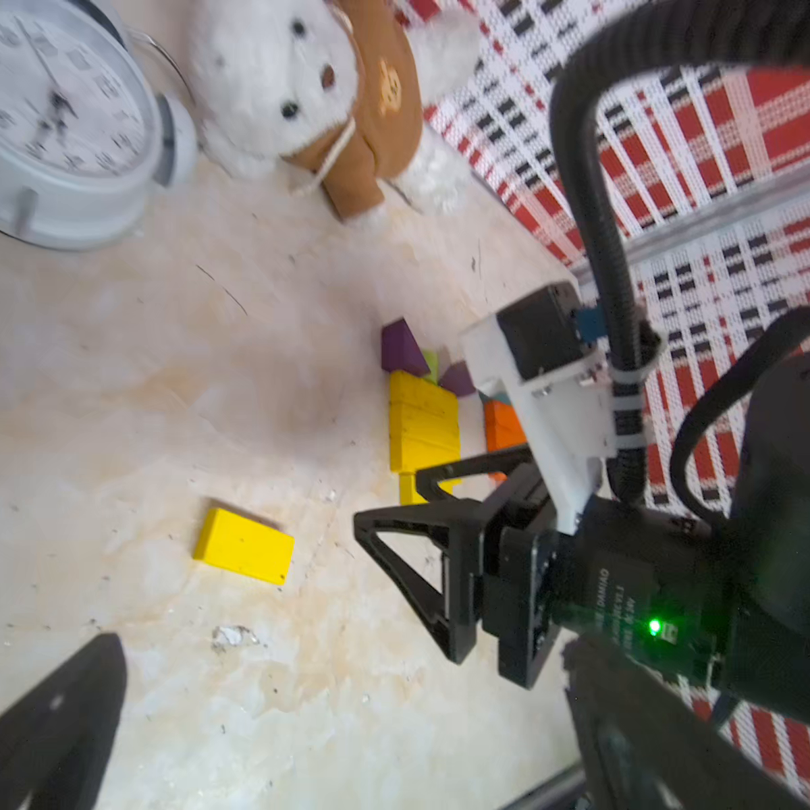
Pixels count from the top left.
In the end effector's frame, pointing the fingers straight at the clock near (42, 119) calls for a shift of 150 mm to the left and 103 mm up.
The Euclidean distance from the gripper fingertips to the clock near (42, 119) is 269 mm.
